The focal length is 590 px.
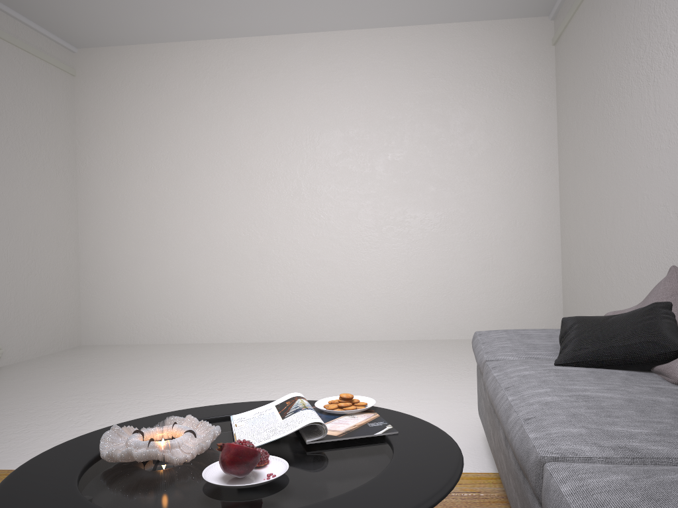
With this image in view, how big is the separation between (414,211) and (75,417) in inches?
145

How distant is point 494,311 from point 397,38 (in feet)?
9.71

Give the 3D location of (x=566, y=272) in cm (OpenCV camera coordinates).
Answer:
(197, 18, 566)

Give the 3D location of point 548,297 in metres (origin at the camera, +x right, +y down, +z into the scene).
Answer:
(1.86, 0.43, 5.86)

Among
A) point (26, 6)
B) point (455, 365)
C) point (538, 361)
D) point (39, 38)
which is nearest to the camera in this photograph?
point (538, 361)

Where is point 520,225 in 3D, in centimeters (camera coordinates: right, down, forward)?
(158, -30, 589)

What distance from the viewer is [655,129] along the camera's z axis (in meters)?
3.43

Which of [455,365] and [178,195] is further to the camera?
[178,195]

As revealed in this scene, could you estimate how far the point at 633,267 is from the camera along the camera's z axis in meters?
3.87

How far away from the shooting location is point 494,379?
205 cm

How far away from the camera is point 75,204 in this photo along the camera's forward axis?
249 inches

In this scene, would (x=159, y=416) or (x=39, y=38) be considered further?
(x=39, y=38)

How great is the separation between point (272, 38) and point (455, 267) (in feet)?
10.0

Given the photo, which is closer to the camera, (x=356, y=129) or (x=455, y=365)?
(x=455, y=365)

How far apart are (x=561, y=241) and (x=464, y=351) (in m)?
1.58

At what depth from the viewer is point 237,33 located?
606cm

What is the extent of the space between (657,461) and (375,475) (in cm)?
60

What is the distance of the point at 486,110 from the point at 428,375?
2984 millimetres

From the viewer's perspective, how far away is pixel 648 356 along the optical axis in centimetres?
190

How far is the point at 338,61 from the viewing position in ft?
19.9

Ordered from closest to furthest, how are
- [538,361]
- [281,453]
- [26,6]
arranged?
[281,453]
[538,361]
[26,6]

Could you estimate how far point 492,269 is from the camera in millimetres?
5914

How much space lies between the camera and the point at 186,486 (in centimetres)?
112
